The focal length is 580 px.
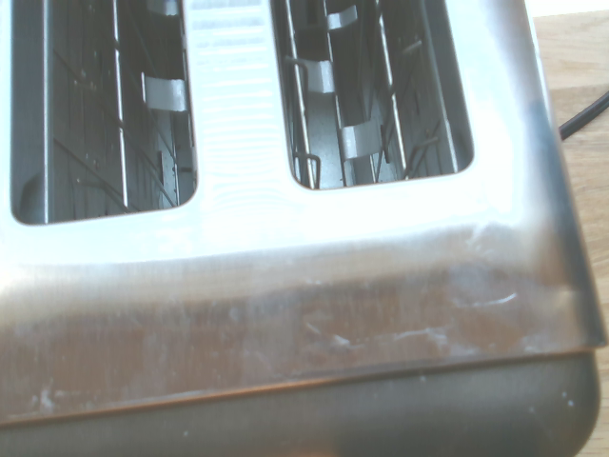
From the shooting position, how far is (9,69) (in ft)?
0.399

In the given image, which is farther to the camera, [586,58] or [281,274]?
[586,58]

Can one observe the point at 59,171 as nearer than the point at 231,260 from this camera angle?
No

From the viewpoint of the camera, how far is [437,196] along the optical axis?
11.4 cm

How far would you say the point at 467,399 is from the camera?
10.7 centimetres

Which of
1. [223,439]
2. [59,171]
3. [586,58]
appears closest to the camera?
[223,439]

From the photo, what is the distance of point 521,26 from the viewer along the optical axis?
4.86 inches

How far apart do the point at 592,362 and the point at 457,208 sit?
38 mm

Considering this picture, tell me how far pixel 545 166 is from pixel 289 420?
0.070 m

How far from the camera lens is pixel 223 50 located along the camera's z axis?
121 millimetres

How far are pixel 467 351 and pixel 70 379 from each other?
0.240 ft

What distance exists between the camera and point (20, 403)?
0.348ft

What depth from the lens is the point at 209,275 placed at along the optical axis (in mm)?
110

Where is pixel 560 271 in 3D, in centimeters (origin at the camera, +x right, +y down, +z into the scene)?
(4.9, 0.9, 11.1)

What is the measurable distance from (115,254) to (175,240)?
1.2cm

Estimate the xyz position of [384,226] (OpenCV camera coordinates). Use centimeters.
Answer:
(1.5, 0.1, 11.2)

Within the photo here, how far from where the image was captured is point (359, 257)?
4.36 inches

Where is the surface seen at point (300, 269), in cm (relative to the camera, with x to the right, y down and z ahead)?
(-0.1, 0.9, 11.0)

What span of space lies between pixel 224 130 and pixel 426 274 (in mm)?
49

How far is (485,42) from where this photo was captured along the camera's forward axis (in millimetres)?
122

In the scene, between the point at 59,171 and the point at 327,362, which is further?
the point at 59,171

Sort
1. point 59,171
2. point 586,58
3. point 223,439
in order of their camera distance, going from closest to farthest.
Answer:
point 223,439 → point 59,171 → point 586,58
